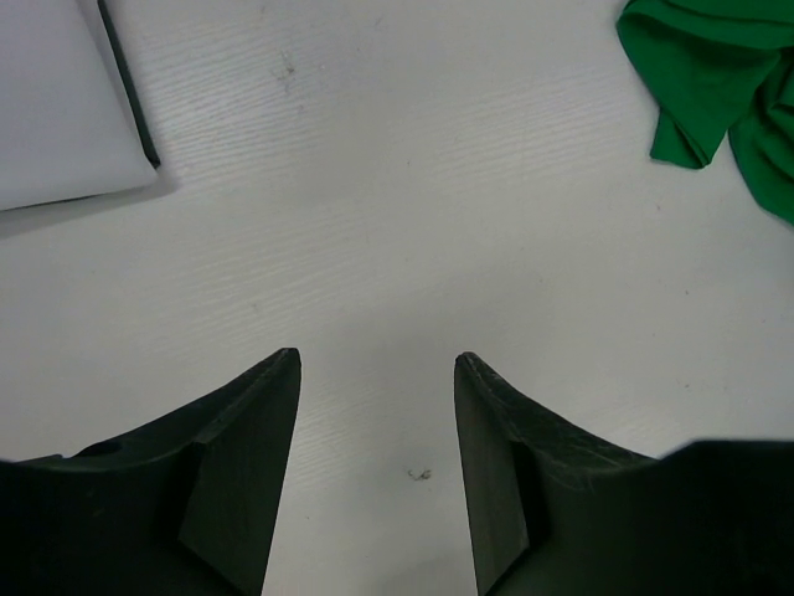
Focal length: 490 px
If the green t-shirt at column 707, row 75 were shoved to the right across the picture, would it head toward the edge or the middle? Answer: the edge
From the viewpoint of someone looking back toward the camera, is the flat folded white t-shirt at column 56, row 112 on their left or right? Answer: right
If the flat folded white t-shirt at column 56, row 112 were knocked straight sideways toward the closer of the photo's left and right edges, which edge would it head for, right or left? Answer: left
